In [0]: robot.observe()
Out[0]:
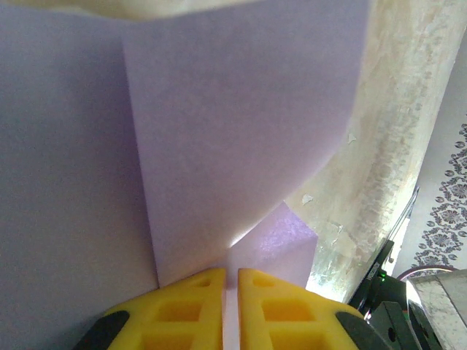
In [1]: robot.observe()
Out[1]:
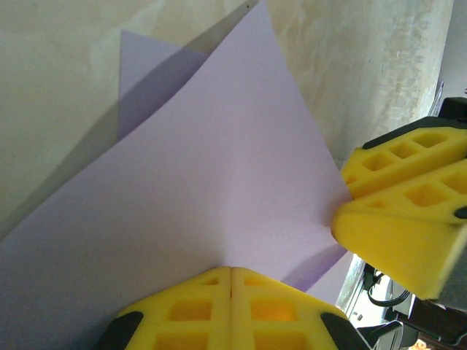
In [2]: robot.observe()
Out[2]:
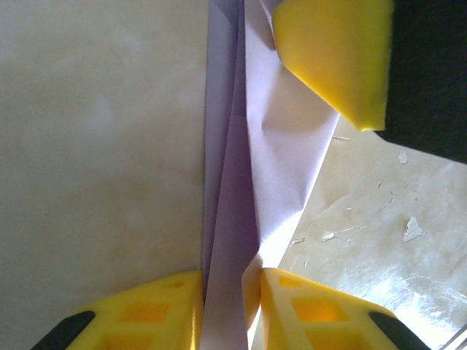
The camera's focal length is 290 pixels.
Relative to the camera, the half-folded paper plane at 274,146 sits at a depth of 9.5 cm.
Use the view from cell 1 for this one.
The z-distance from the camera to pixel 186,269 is 7.9 cm.
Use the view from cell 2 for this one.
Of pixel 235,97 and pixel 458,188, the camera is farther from pixel 458,188.
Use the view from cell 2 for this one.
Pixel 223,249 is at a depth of 9.2 cm.
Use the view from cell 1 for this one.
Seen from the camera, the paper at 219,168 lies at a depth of 8.0 cm.
